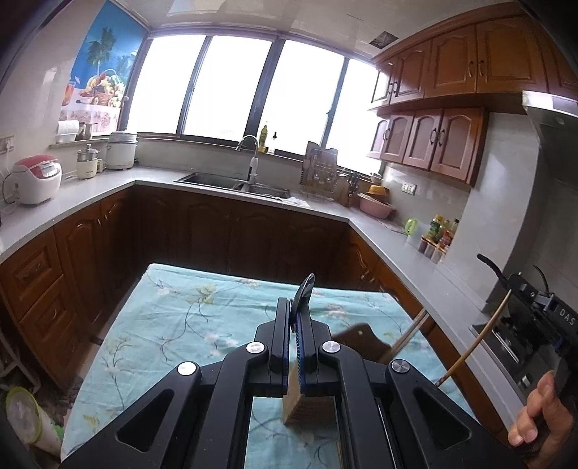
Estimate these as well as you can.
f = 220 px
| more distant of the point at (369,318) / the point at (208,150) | The point at (208,150). |
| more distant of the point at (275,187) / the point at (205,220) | The point at (275,187). |
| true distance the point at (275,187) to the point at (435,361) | 1.9m. |
